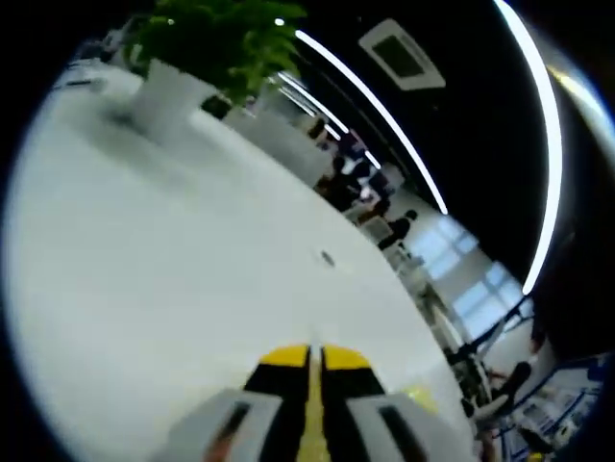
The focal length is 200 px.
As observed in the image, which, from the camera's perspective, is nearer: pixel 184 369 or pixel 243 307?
pixel 184 369

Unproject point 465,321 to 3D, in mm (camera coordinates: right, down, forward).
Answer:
(2963, 1385, 2991)

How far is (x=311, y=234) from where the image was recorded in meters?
0.459

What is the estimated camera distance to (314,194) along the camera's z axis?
841mm

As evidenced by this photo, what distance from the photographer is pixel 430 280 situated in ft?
12.811

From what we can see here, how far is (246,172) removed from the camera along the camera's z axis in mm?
422

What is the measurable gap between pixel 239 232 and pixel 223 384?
0.189 metres

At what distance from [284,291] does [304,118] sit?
240.2 cm

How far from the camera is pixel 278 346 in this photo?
6.66 inches

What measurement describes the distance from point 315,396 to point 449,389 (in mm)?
579

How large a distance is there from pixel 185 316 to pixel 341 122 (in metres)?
5.596

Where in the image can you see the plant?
(207,48)

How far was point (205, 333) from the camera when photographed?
0.409 feet

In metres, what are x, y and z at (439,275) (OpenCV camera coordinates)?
(2.724, 0.528, 3.811)

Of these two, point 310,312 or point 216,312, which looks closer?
point 216,312

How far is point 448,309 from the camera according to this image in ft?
10.917

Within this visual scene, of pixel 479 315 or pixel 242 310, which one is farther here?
pixel 479 315

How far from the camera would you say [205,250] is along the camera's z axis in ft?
0.598
